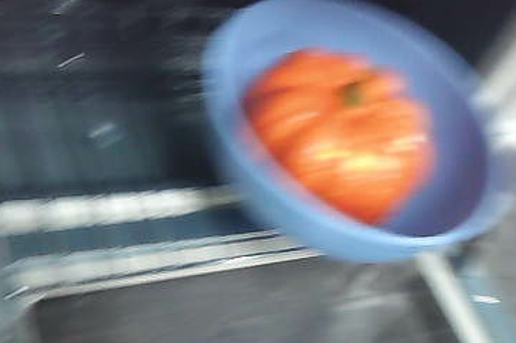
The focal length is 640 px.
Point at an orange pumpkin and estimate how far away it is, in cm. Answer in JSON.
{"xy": [336, 119], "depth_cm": 26.8}
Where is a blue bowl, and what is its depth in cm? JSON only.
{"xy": [465, 196], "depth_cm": 28.7}
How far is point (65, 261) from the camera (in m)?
0.31
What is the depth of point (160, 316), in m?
0.35
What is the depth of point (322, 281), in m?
0.39
